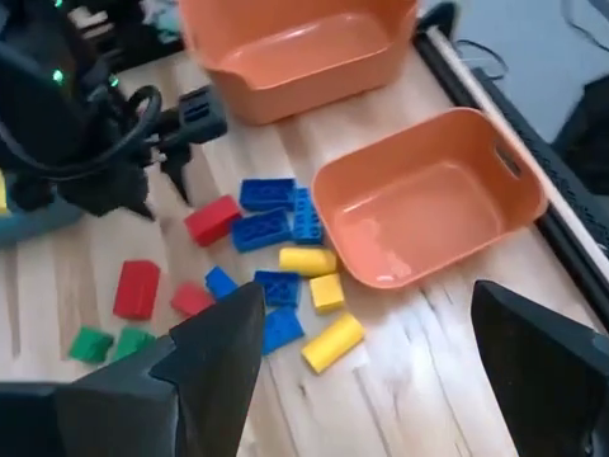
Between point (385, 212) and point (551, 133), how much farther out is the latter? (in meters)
roughly 0.971 m
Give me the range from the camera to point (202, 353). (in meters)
roughly 0.070 m
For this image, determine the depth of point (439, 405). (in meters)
roughly 0.381 m
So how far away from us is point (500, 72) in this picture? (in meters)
roughly 1.585 m
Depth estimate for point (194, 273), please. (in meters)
roughly 0.475 m
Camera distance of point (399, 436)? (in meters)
roughly 0.375 m
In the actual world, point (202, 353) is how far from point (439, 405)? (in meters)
roughly 0.372 m
